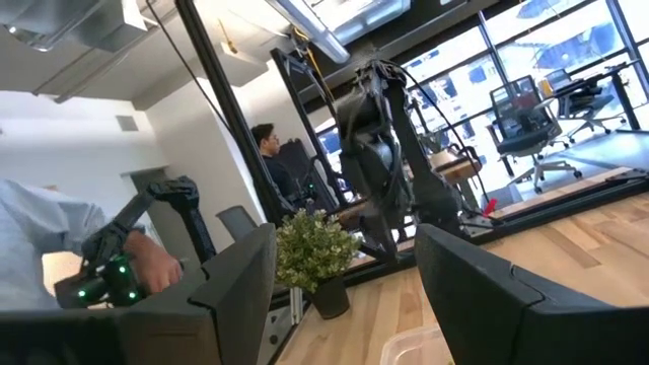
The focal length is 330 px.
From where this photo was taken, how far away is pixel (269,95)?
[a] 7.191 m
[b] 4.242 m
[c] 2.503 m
b
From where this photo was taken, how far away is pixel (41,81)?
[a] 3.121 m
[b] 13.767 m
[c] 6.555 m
a
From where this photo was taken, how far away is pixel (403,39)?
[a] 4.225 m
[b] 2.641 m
a
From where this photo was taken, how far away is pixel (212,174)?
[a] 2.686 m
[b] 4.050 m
b
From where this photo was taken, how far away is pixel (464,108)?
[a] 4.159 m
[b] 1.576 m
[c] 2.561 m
a
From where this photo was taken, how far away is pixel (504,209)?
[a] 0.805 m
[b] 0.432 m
a
